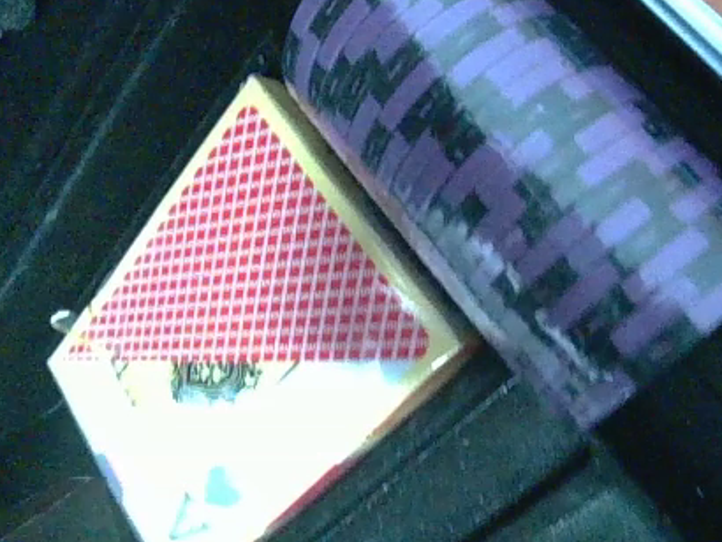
Prompt: quick q: point <312, 159> farther from cam than point <670, 278>?
Response: yes

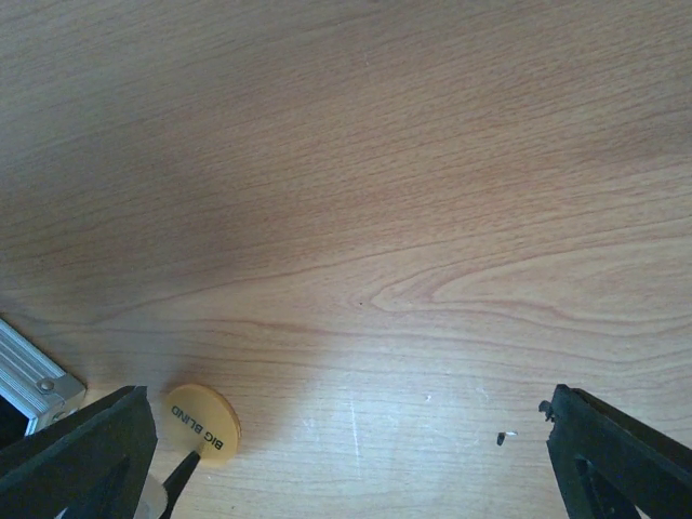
Prompt: quick q: point <502, 396> farther from cam than point <624, 68>?
Response: yes

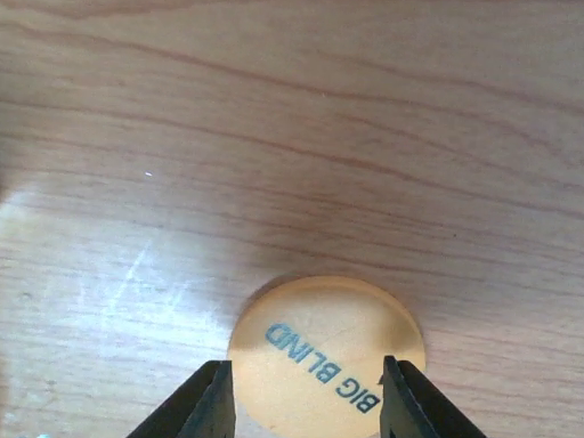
Prompt: quick q: point <121, 8> farther from cam than point <130, 399>?
Response: no

